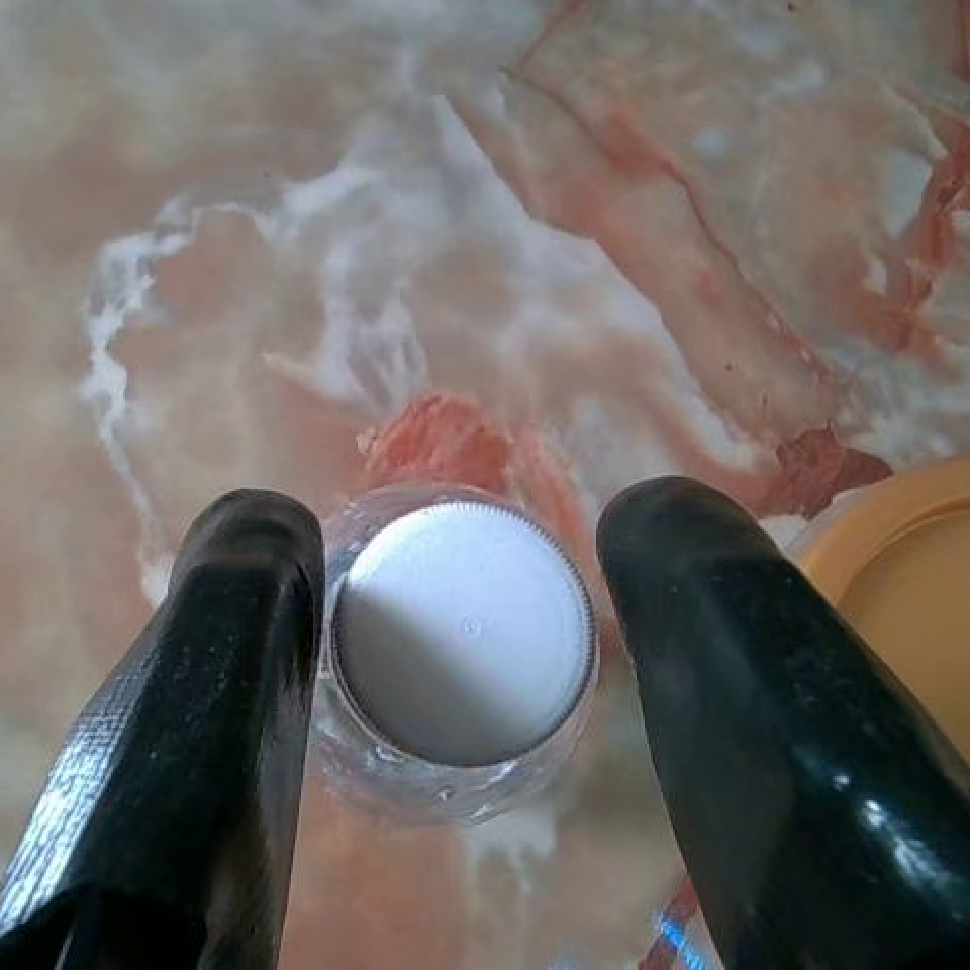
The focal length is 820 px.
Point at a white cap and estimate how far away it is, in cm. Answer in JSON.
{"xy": [463, 647], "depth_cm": 9.3}
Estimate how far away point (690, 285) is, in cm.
26.0
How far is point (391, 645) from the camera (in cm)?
9.3
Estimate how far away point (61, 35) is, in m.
0.263
